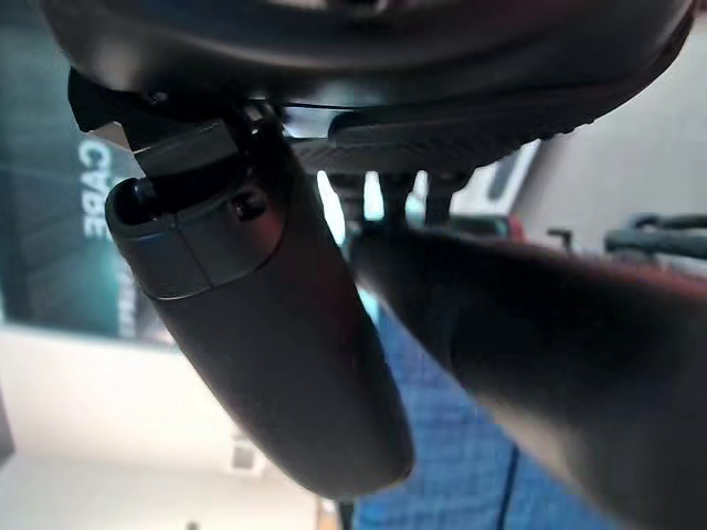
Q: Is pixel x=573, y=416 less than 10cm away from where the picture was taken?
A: yes
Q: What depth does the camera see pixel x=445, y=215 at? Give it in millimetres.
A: Estimated at 135mm.
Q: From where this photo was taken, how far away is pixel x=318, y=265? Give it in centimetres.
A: Approximately 7.0cm.
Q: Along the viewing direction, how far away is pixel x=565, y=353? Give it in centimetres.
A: Pixel x=565, y=353 sits about 6.9cm away.
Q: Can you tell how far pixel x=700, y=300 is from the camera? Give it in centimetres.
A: 6.6cm, roughly.
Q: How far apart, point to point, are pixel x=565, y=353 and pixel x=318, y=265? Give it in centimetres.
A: Around 5.4cm, point to point.
